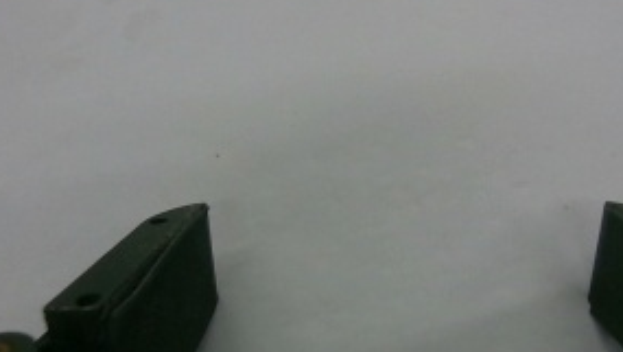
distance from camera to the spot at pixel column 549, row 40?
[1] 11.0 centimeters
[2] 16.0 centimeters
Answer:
2
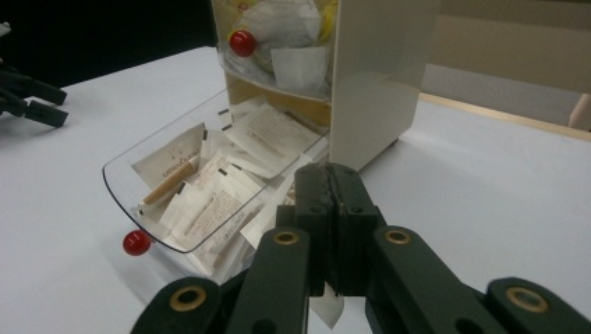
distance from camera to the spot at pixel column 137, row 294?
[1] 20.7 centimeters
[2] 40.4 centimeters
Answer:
1
